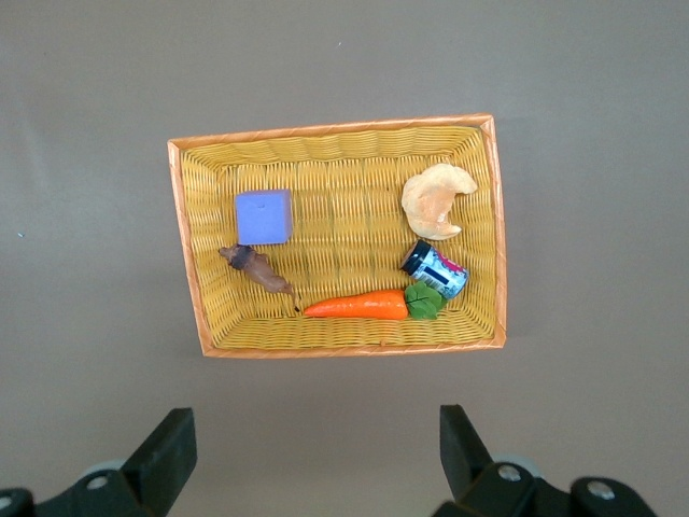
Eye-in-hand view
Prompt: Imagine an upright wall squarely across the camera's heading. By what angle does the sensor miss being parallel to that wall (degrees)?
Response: 81

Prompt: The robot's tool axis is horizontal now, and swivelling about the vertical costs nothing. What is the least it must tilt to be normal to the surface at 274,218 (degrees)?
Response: 87

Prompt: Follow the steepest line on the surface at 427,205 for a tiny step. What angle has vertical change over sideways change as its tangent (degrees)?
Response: 9

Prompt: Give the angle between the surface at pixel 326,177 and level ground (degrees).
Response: 3

